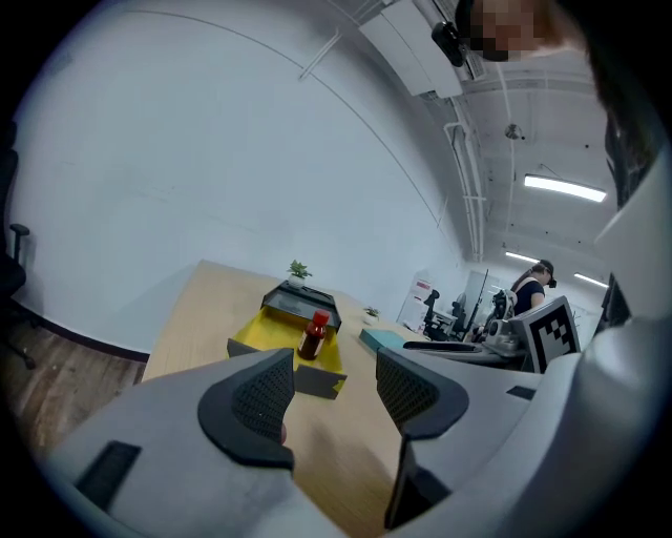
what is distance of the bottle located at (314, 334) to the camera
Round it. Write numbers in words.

Thirty centimetres.

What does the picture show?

A robot gripper's view of a wooden table with an open box, a small bottle and little potted plants, with people and equipment around the room.

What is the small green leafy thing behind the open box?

A potted plant

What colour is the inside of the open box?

Yellow

